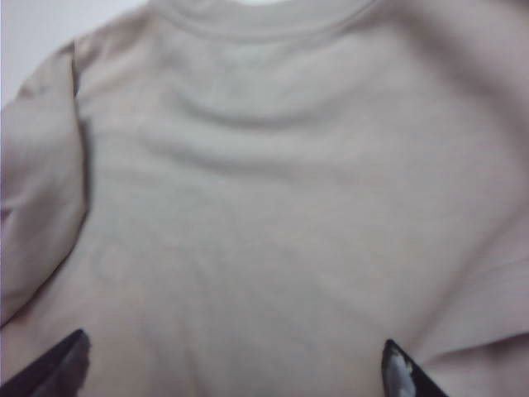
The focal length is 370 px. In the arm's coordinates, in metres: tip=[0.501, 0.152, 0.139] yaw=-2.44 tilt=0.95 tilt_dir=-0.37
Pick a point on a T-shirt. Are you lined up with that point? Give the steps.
T-shirt: pixel (252, 193)
Spot straight below the gripper: (365, 324)
Offset right in the image ≈ -0.063 m
Offset up in the image ≈ 0.068 m
Image right, in the arm's axes = (cos(yaw), sin(yaw)) = (cos(-2.44), sin(-2.44)) = (-0.764, -0.645)
Image up, in the arm's axes = (-sin(yaw), cos(yaw)) = (0.645, -0.764)
Move = offset right × image right + offset up × image up = -0.063 × (-0.764, -0.645) + 0.068 × (0.645, -0.764) = (0.092, -0.011) m
Goal = tip + move = (0.501, 0.152) + (0.092, -0.011) = (0.593, 0.141) m
Distance to move = √(0.092² + (-0.011)²) = 0.093 m
Lined up (within 0.02 m)? 0.093 ≥ 0.02, so no
